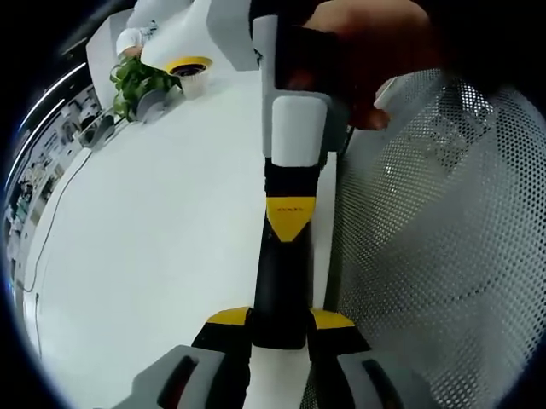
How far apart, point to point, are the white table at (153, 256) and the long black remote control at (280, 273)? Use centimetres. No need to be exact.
13
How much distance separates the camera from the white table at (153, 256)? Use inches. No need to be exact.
6
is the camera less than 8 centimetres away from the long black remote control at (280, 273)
no
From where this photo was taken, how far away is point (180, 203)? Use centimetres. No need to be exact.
18
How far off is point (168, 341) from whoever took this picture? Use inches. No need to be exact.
4
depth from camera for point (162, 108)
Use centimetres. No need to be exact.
36
